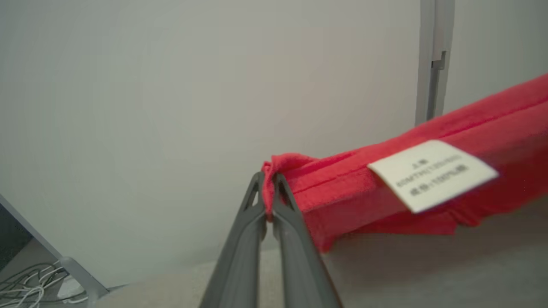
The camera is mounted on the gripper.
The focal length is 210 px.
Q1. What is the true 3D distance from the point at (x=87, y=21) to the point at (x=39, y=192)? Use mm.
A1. ~414 millimetres

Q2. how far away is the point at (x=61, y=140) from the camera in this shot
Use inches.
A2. ~15.9 inches

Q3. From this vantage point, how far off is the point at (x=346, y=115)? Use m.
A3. ~0.422 metres

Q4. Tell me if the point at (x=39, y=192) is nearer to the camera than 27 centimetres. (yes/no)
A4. no

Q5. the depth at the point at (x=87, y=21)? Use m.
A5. ~0.310 metres

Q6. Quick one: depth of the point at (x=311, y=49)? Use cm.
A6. ~36.3 centimetres

